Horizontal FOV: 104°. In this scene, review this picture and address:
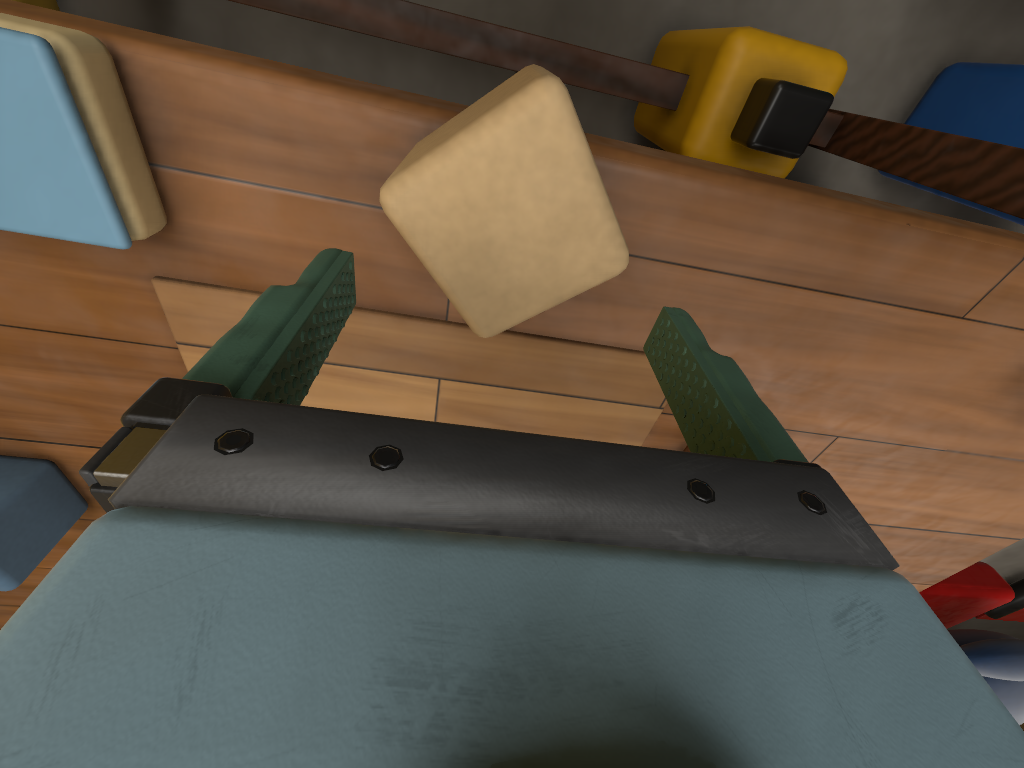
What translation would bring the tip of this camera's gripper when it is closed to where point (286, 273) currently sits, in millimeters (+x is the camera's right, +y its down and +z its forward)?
(-147, -43, 115)

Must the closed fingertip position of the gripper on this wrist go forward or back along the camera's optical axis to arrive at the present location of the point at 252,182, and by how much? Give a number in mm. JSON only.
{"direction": "forward", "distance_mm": 79}

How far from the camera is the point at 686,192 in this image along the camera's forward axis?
237 millimetres

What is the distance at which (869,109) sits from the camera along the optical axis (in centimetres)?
91.5

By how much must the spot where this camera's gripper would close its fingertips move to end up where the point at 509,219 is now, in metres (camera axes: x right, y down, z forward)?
(-0.001, -0.034, 0.008)

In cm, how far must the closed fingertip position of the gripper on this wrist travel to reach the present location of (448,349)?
15.7

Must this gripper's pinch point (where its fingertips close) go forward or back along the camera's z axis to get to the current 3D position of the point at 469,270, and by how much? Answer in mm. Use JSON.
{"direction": "forward", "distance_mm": 21}

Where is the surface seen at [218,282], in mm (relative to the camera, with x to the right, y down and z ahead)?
(-193, -67, 268)

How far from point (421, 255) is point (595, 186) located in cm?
7.3

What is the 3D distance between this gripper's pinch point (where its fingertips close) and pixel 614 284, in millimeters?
148

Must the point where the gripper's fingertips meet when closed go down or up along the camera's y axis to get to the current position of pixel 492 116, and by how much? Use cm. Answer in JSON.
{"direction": "up", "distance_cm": 6.2}

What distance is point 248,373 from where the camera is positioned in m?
0.084

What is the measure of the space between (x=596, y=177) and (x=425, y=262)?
2.95 inches

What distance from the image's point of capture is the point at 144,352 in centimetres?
30.2

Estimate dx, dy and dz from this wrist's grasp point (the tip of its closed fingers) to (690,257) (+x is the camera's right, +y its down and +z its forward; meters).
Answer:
(0.116, -0.053, 0.113)

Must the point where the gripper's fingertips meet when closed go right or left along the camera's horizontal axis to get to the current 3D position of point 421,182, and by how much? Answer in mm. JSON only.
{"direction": "left", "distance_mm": 33}

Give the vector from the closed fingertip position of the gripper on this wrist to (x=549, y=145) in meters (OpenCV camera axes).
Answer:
(0.013, -0.054, -0.008)

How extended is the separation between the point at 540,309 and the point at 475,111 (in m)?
0.083

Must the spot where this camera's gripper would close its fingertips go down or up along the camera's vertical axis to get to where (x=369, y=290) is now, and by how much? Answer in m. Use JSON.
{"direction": "up", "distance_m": 0.034}

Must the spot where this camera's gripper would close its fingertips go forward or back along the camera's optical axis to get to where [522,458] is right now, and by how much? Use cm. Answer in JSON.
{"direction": "back", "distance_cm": 8.5}
